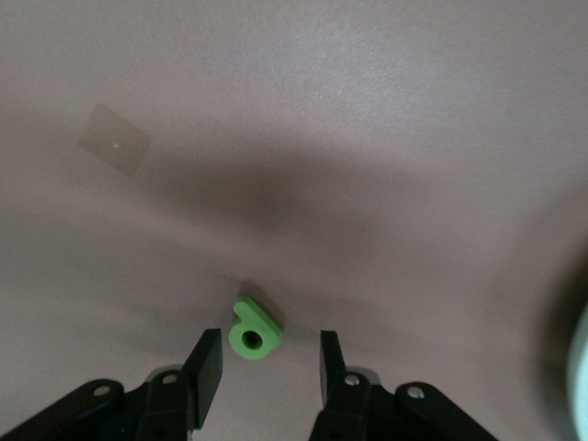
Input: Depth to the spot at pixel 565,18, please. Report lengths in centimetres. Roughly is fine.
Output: 15
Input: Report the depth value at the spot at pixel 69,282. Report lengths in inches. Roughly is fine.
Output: 8
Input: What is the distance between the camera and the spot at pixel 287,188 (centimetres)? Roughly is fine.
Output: 17
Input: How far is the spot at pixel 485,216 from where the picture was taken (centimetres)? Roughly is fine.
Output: 17
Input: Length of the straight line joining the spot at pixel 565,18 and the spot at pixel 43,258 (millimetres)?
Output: 272
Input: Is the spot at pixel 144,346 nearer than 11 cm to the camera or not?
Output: No.
